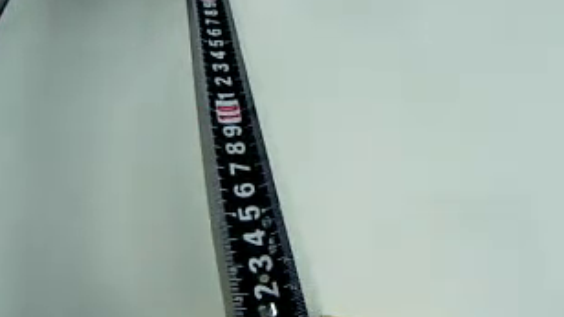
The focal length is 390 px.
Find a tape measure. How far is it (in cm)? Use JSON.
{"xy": [268, 310], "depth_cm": 11.6}
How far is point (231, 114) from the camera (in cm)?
16.9
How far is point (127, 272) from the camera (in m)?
0.141
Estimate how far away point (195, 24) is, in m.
0.213
